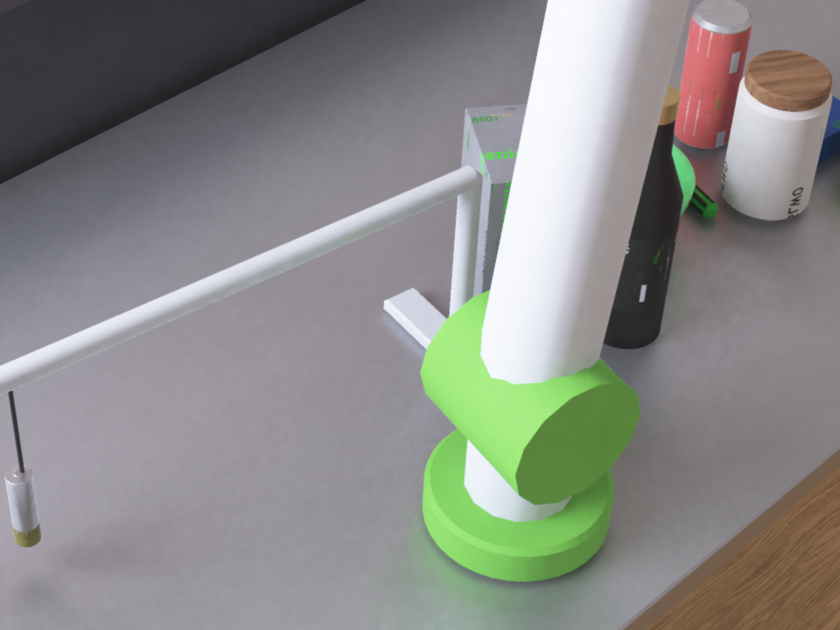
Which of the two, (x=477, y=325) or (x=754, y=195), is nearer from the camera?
(x=477, y=325)

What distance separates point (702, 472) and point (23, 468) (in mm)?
506

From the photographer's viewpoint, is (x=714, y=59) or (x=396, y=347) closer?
(x=396, y=347)

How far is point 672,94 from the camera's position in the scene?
1392 mm

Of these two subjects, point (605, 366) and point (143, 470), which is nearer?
point (605, 366)

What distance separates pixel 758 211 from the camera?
1641mm

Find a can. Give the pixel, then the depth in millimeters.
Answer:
[712,73], 1663 millimeters

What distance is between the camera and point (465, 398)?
1.282 meters

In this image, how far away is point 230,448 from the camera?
142.6 cm

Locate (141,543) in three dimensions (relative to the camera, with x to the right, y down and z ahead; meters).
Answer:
(-0.200, 0.164, 1.354)

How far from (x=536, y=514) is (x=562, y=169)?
29.7cm

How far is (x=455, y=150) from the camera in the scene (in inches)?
67.32

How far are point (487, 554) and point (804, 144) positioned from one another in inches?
19.54

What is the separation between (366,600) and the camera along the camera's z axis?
1.324 m

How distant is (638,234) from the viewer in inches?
56.85

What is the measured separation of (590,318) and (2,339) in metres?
0.524

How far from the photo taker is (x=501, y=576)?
1.336m

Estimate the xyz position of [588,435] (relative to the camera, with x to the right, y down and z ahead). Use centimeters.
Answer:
(11.4, 8.1, 127.4)
